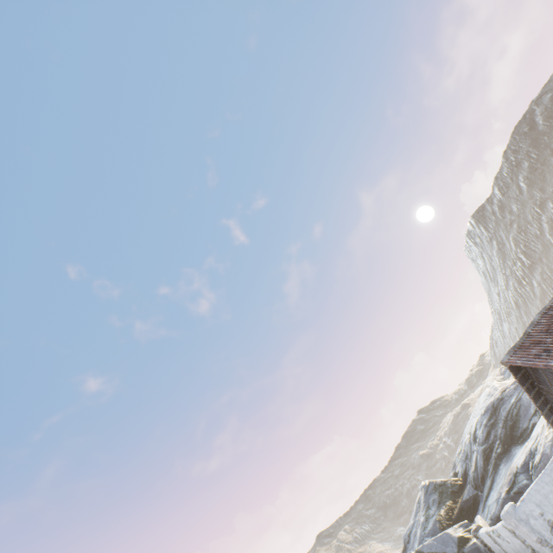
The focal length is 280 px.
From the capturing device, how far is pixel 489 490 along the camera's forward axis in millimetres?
21359

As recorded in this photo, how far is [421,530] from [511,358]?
65.4 ft

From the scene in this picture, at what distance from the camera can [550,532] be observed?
1085cm

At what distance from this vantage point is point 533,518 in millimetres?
11219

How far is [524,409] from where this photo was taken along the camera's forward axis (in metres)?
22.5

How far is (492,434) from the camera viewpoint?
23922mm

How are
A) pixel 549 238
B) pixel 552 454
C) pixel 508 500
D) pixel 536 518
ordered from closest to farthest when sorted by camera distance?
1. pixel 536 518
2. pixel 552 454
3. pixel 508 500
4. pixel 549 238

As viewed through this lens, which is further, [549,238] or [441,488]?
[549,238]

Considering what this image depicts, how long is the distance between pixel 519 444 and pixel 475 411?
8234 millimetres

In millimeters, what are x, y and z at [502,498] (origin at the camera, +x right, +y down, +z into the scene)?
(14633, 14409, 17906)

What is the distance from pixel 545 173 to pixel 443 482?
94.9 m

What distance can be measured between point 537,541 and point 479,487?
611 inches

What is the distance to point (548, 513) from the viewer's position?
440 inches

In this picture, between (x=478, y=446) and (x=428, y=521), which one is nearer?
(x=428, y=521)

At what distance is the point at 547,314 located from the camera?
12.8 metres

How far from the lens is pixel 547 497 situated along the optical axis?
450 inches

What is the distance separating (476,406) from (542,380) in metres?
22.7

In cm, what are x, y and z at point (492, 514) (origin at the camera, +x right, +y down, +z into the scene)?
(1464, 1617, 1878)

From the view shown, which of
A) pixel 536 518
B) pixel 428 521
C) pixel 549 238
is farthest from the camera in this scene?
pixel 549 238

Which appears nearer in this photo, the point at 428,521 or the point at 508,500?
the point at 508,500

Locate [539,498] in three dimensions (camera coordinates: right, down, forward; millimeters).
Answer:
(10928, 9241, 11484)

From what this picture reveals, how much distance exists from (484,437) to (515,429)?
8.68ft

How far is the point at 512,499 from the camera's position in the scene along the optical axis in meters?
17.6
